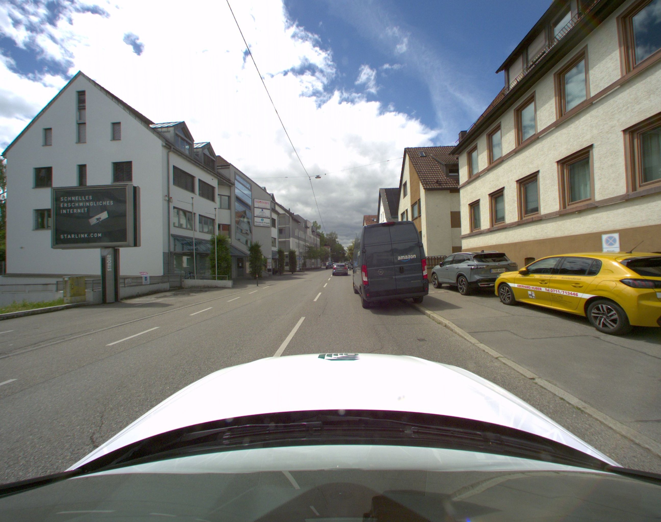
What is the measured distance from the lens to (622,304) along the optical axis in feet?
13.9

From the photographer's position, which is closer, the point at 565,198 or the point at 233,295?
the point at 565,198

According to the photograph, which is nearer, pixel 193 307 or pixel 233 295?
pixel 193 307

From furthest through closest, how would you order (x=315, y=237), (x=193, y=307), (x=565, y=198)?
(x=315, y=237), (x=193, y=307), (x=565, y=198)

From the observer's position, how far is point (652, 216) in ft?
18.5

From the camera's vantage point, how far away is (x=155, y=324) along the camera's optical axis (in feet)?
23.2

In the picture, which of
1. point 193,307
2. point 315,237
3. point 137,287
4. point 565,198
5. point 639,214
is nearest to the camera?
point 639,214

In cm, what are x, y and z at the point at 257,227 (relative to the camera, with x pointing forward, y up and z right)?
(2936, 379, -917)

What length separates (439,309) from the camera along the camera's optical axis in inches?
278

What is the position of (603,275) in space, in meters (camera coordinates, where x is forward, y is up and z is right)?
(4.59, -0.30, 4.98)

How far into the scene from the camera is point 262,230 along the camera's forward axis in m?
29.7

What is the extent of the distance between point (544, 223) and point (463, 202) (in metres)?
5.83

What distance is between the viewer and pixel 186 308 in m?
9.67

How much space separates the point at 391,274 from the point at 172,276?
16.2m

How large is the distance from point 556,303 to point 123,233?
51.9ft

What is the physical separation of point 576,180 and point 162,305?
51.9 ft

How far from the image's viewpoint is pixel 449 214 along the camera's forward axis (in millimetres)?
20165

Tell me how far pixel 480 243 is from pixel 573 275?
309 inches

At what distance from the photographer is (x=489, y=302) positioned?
748cm

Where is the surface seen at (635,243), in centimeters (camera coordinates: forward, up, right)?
(596, 40, 724)

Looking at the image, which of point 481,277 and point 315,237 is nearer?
point 481,277

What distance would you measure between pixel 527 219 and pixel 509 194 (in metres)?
1.63

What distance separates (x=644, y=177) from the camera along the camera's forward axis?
19.8 feet
